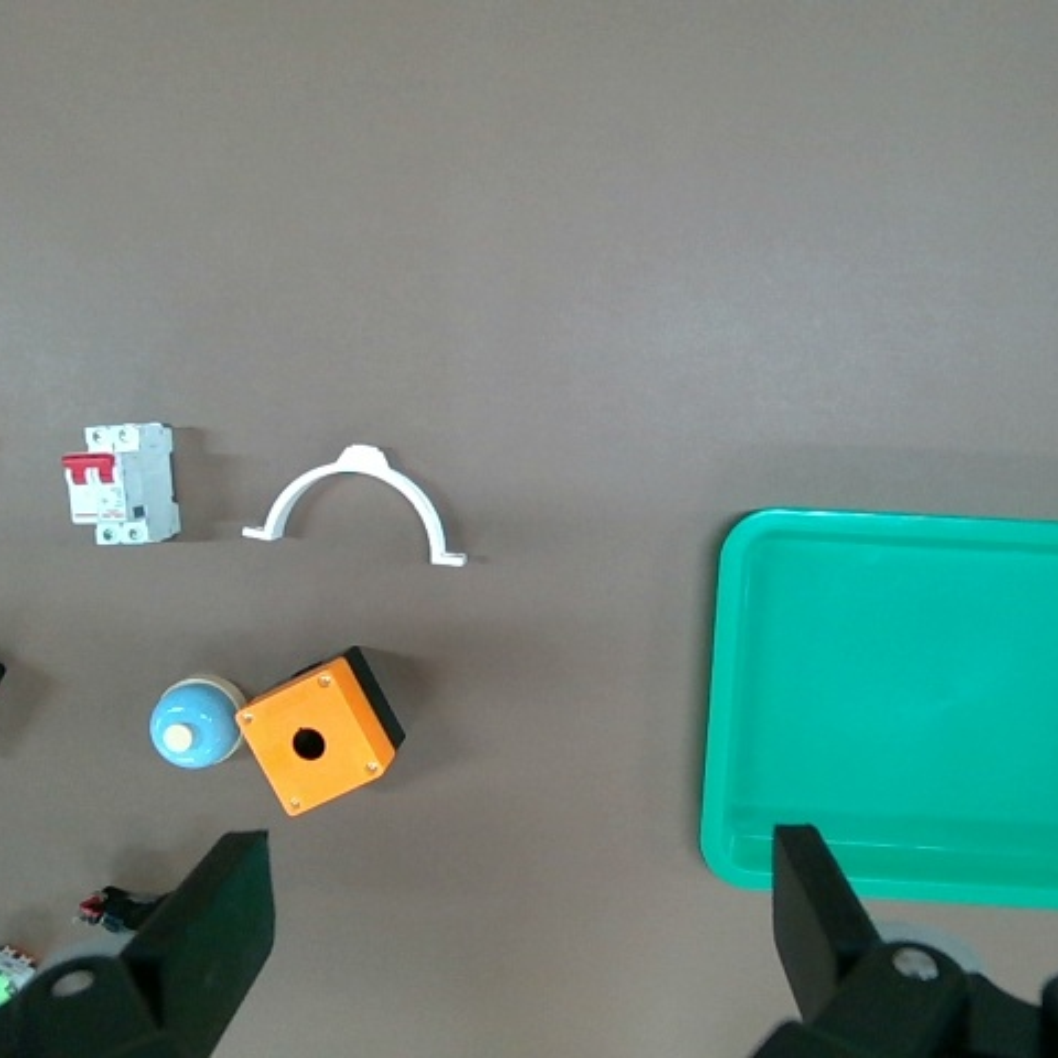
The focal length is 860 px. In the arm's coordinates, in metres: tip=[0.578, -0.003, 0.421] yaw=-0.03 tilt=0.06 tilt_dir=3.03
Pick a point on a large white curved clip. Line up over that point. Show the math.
Large white curved clip: pixel (364, 461)
Where the gripper would land: (596, 551)
Error right in the picture ≈ -0.153 m
Error up in the picture ≈ 0.062 m
Picture right, in the arm's axes = (cos(yaw), sin(yaw)) = (cos(-0.03), sin(-0.03)) = (1.000, -0.030)
Picture up, in the arm's axes = (-sin(yaw), cos(yaw)) = (0.030, 1.000)
Move = error right · picture right + error up · picture up = -0.153 · (1.000, -0.030) + 0.062 · (0.030, 1.000) = (-0.151, 0.067) m
Target = tip + move = (0.578, -0.003) + (-0.151, 0.067) = (0.427, 0.064) m
Distance to move = √((-0.151)² + 0.067²) = 0.165 m
Already lined up (within 0.02 m)? 0.165 ≥ 0.02, so no
